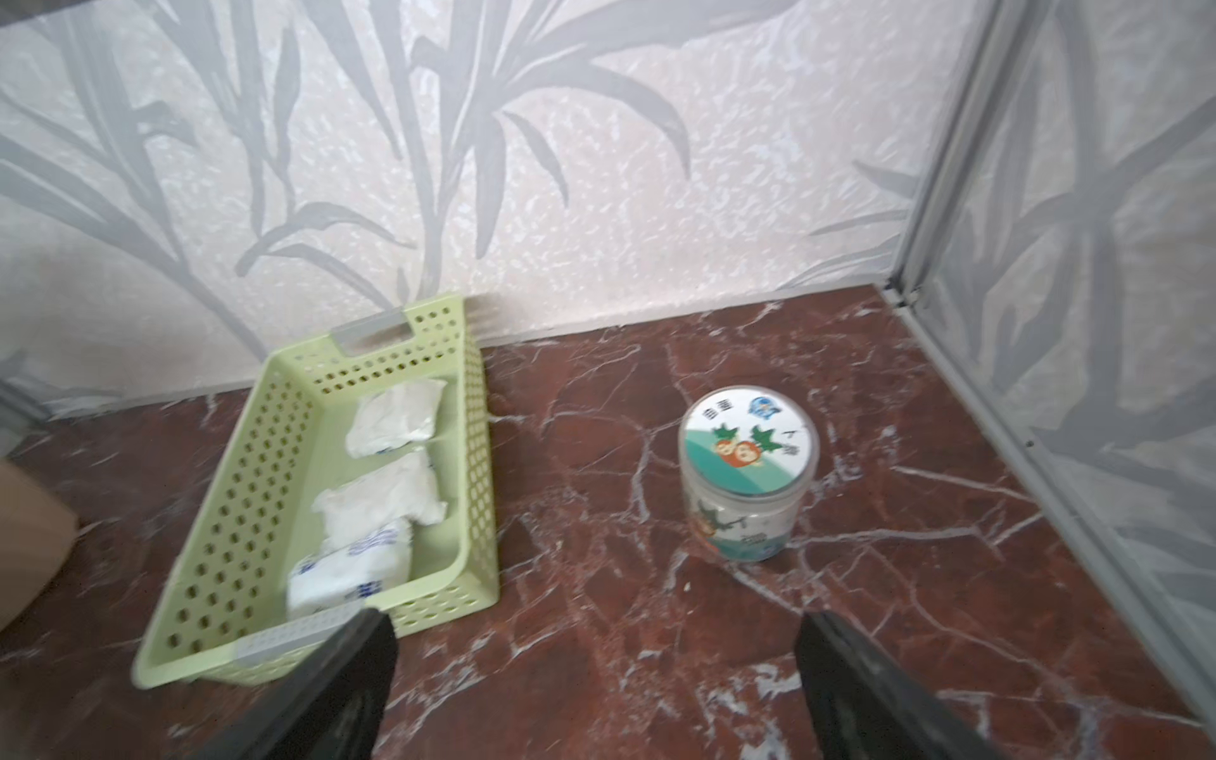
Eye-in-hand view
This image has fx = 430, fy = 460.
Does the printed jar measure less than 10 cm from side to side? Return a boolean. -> true
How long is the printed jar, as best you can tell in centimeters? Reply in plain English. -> The maximum extent of the printed jar is roughly 11.4 cm.
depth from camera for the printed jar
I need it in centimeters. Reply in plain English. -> From the viewpoint of this photo, the printed jar is 27.3 cm away.
